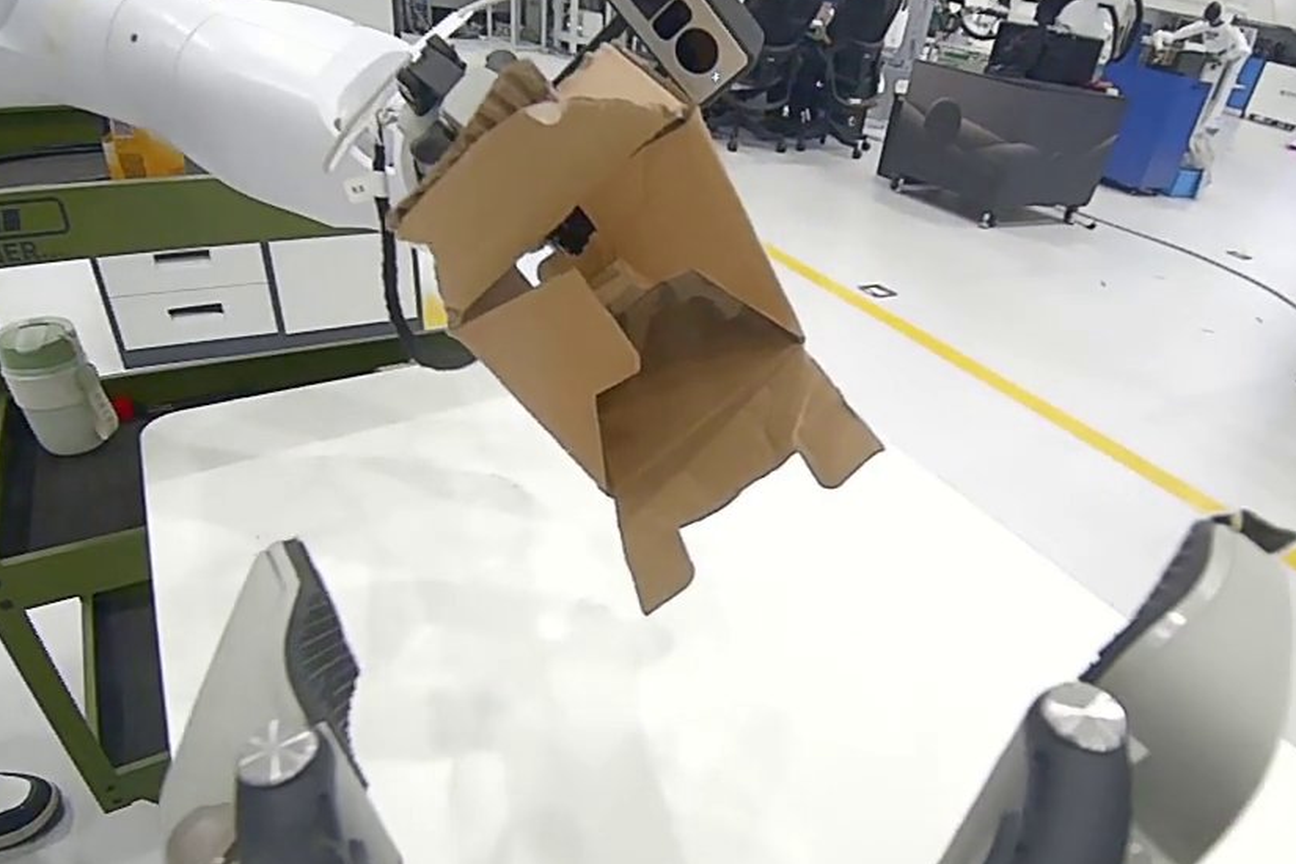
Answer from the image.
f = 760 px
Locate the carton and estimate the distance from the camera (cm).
x=658, y=332, 25 centimeters
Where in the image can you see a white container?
x=55, y=385
